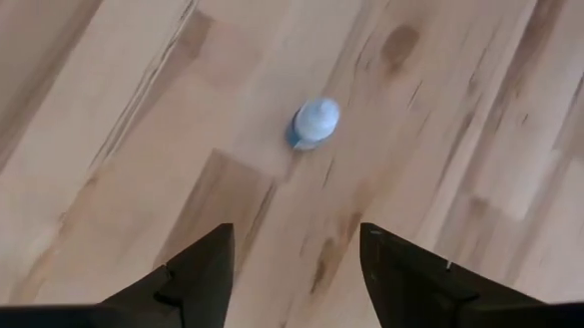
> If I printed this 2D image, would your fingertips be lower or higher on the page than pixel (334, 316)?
higher
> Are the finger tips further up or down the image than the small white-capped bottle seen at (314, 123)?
down
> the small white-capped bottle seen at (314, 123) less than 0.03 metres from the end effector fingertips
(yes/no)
no
